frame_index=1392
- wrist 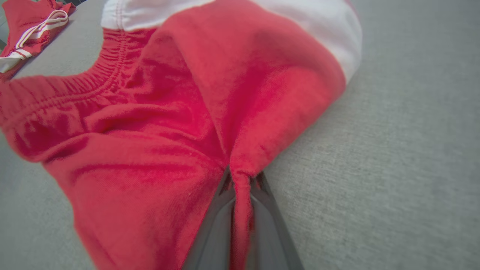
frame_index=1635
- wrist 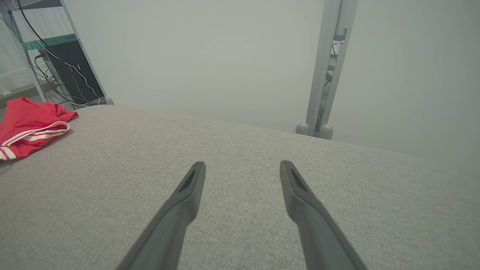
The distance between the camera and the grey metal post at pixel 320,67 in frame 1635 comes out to 50.5 cm.
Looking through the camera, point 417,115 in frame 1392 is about 9.5 cm away.
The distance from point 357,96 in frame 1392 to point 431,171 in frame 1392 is 5.4 cm.
